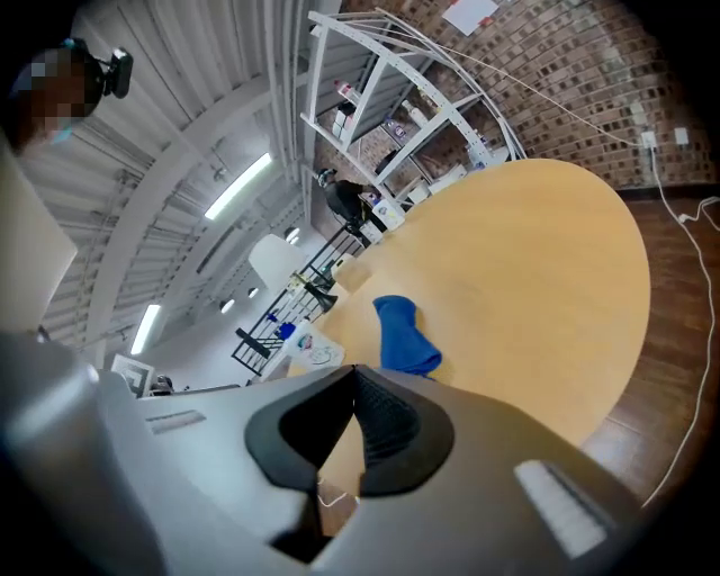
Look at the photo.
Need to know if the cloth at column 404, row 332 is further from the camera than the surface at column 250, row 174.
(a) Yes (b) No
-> (b) No
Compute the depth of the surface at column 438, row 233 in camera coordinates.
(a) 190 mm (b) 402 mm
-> (b) 402 mm
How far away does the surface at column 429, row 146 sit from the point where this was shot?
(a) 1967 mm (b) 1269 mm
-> (b) 1269 mm
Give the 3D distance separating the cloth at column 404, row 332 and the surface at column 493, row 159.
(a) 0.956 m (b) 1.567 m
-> (a) 0.956 m
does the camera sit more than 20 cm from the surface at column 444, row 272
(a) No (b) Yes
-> (b) Yes
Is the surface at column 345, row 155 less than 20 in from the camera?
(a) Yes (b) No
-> (b) No
